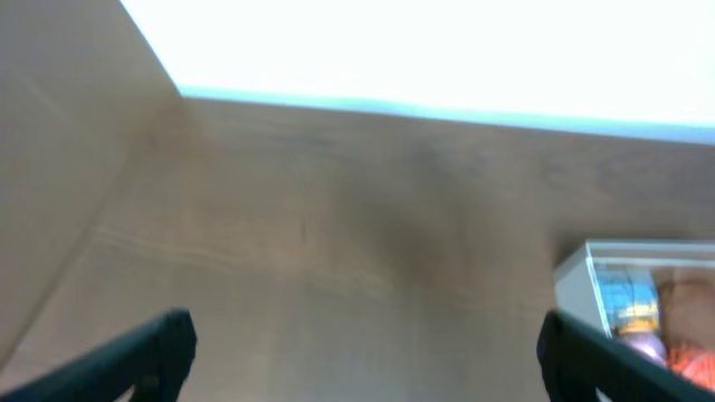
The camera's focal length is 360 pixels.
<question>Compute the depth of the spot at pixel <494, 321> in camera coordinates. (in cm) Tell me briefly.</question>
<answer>Looks like 48 centimetres.</answer>
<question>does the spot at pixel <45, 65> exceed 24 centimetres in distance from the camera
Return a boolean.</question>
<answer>True</answer>
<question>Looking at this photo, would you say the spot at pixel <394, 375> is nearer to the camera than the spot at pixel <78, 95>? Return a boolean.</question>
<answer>True</answer>
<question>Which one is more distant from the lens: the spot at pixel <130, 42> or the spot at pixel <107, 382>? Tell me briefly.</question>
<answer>The spot at pixel <130, 42>, I'd say.</answer>
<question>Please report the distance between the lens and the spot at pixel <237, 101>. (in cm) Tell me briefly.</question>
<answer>I'd estimate 72 centimetres.</answer>
